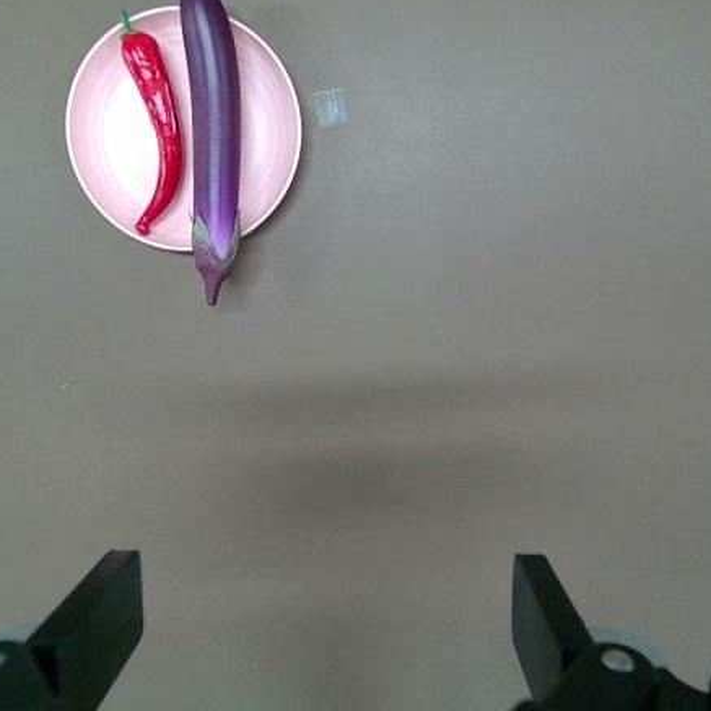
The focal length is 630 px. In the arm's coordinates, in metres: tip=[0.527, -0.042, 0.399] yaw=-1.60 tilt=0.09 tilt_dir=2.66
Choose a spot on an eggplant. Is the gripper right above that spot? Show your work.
Eggplant: pixel (210, 51)
Where the gripper would land: (375, 322)
Gap right in the picture: about -0.120 m
Gap up in the picture: about 0.220 m
Picture right, in the arm's axes = (cos(yaw), sin(yaw)) = (cos(-1.60), sin(-1.60)) = (-0.029, -1.000)
Picture up, in the arm's axes = (-sin(yaw), cos(yaw)) = (1.000, -0.029)
Move = gap right * picture right + gap up * picture up = -0.120 * (-0.029, -1.000) + 0.220 * (1.000, -0.029) = (0.223, 0.114) m
Goal = tip + move = (0.527, -0.042) + (0.223, 0.114) = (0.750, 0.072) m
Distance to move = sqrt(0.223^2 + 0.114^2) = 0.250 m
Lined up (within 0.02 m)? 0.250 >= 0.02, so no
